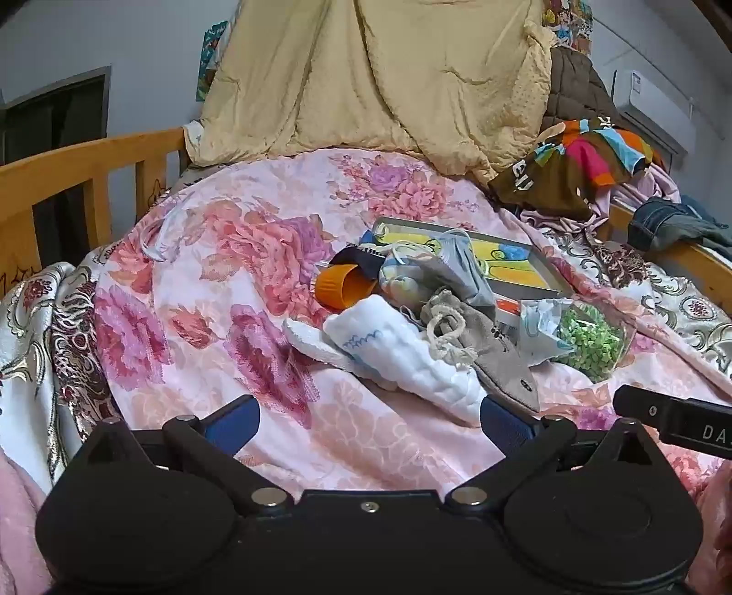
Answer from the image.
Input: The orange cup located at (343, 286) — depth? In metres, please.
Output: 0.387 m
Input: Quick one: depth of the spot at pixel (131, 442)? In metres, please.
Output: 0.068 m
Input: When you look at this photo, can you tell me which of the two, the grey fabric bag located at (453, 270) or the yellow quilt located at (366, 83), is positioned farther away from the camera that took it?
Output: The yellow quilt
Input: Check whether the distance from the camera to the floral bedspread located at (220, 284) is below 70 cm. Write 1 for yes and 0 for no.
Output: 1
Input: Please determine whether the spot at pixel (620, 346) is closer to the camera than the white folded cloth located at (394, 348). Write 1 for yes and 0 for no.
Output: 0
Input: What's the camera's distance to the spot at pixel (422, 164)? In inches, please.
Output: 38.0 in
